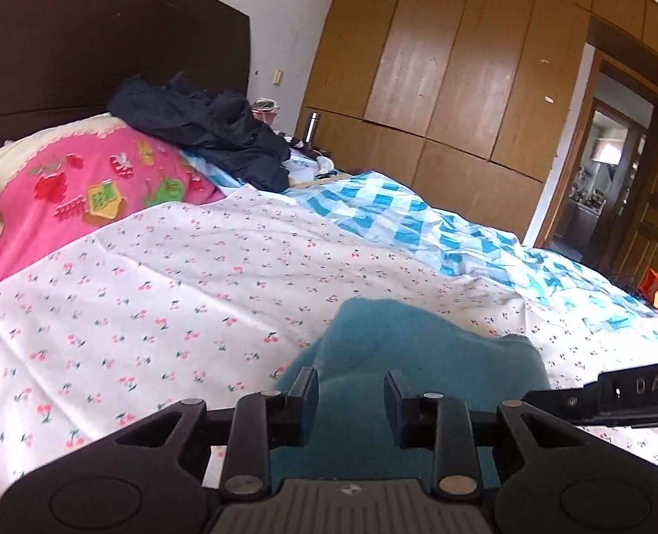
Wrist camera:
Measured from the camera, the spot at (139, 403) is 227 mm away.
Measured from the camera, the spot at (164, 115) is 610 mm away.
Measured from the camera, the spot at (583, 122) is 2195 mm away.
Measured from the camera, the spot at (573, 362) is 431 mm away.
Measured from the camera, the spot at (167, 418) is 84 mm away.
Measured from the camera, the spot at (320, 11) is 1910 mm away.
